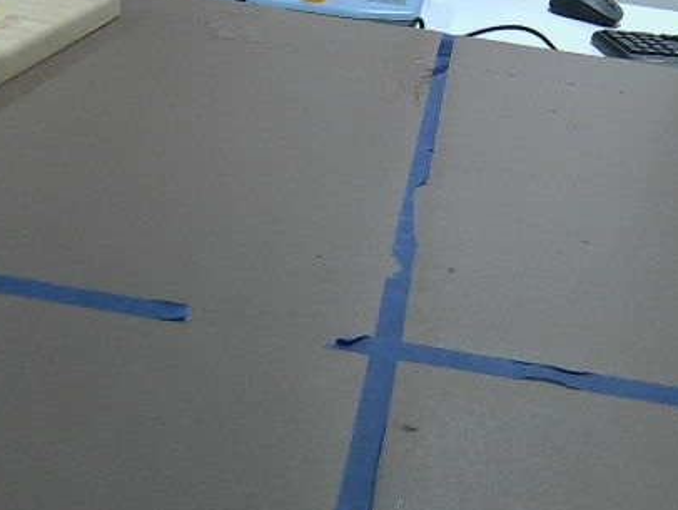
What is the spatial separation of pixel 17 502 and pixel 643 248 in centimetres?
27.5

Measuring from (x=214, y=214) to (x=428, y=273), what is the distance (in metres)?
0.10

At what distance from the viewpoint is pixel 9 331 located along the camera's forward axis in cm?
26.3

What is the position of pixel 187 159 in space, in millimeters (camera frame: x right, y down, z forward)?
(-73, -46, 382)

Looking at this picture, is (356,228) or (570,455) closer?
(570,455)

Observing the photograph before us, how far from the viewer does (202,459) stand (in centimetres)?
22.3

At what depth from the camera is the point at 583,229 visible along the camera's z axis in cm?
35.9

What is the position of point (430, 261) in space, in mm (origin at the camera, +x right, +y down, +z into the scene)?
(38, 3, 323)

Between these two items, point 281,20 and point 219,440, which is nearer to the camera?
point 219,440

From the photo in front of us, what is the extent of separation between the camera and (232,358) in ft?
0.86

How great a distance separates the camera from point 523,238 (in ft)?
1.14

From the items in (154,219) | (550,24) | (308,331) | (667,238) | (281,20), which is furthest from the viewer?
(550,24)

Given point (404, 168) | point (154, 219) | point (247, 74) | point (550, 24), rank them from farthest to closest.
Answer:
point (550, 24) > point (247, 74) > point (404, 168) > point (154, 219)

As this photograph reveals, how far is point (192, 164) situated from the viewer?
37.9 cm

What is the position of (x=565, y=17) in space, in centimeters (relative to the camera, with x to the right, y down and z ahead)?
(32.4, -34.0, 109.4)

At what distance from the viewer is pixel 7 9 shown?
0.49m

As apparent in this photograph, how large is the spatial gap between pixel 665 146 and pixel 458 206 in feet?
0.56

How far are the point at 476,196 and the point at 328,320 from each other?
0.425ft

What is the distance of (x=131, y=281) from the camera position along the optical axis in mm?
293

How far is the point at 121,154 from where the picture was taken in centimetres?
38.0

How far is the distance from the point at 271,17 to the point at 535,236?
33.3 centimetres

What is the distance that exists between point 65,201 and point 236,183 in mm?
75

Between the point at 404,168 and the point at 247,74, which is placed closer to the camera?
the point at 404,168
